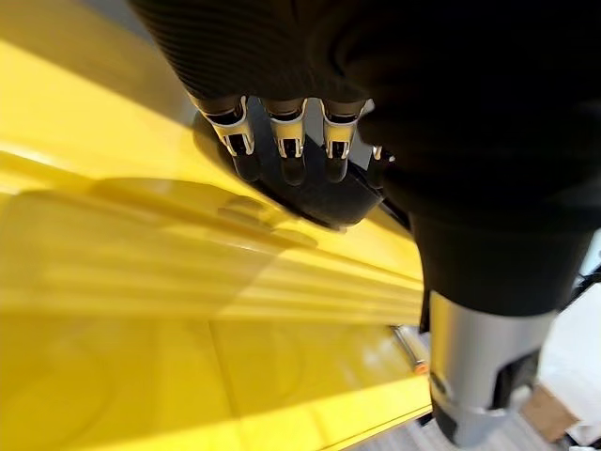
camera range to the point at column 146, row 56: 24 centimetres.
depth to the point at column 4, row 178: 9 centimetres.
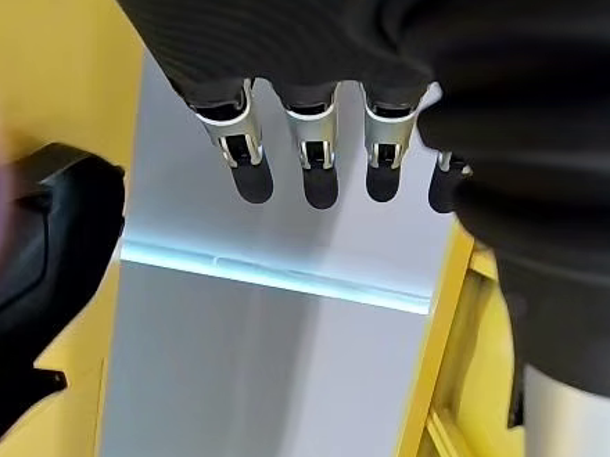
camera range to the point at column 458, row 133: 6 centimetres.
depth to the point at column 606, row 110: 5 centimetres.
